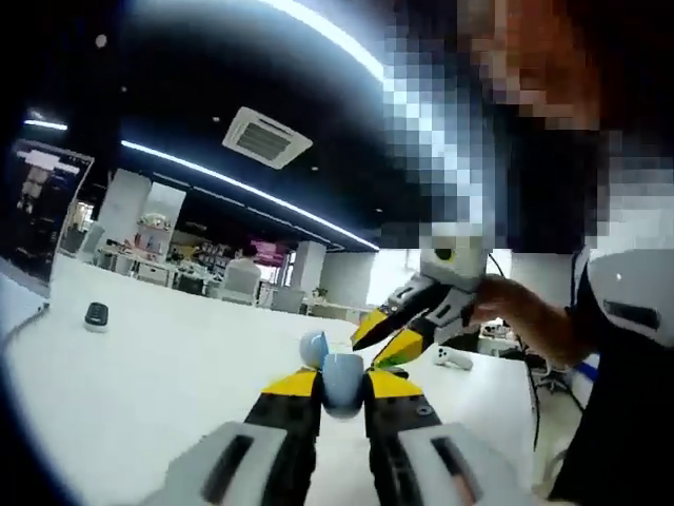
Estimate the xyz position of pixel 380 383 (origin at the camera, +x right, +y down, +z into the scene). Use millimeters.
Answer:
(18, 52, 88)

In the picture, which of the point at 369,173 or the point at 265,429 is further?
the point at 369,173

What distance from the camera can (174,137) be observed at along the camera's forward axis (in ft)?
6.829

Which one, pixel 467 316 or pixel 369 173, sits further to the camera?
pixel 369 173

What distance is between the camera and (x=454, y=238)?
208mm

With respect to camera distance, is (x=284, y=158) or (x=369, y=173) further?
(x=369, y=173)

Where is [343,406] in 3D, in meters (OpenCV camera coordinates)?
(0.001, 0.069, 0.094)

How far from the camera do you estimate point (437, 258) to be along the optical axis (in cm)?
22.9

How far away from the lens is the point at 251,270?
2.489 metres

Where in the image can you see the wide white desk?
(158, 369)

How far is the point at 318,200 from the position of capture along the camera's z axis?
12.935 feet

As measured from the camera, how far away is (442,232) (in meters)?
0.217

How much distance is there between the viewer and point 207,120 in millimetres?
1886

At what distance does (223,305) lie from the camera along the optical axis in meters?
0.867

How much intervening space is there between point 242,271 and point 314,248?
3891mm

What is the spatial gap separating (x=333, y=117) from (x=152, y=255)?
3.317m

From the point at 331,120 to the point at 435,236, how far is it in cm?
231.6

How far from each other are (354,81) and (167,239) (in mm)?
3523
